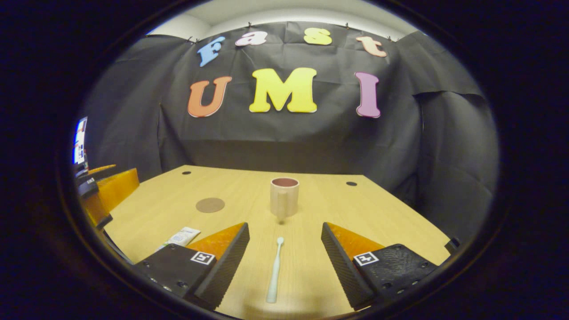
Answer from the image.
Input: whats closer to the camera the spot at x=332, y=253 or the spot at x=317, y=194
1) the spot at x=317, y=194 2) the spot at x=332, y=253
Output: 2
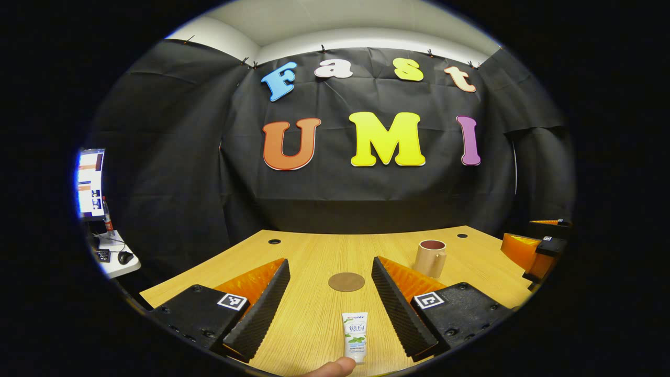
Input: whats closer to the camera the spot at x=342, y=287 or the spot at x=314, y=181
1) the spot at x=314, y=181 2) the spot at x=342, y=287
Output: 2
